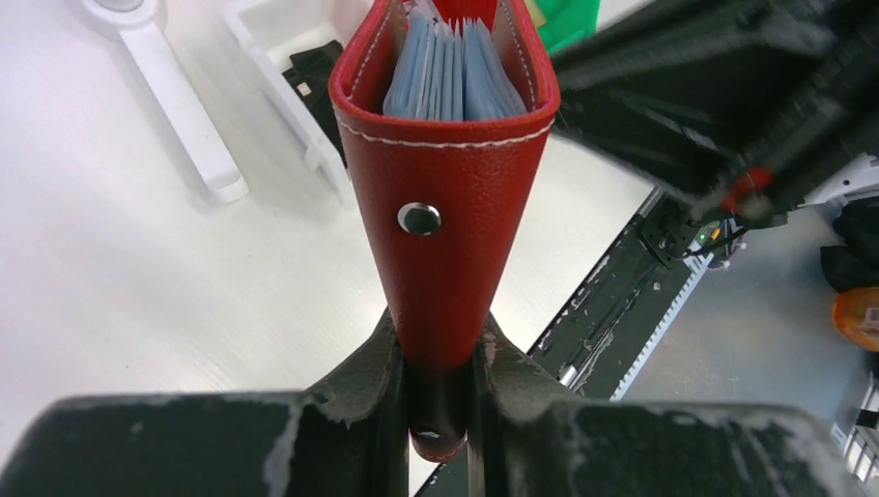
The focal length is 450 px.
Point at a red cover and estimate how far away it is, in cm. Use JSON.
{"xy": [459, 166], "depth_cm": 6.2}
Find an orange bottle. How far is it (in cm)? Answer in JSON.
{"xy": [855, 305], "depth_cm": 66.9}
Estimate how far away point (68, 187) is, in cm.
35.0
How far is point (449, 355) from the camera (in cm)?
9.5
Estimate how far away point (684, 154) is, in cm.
16.4
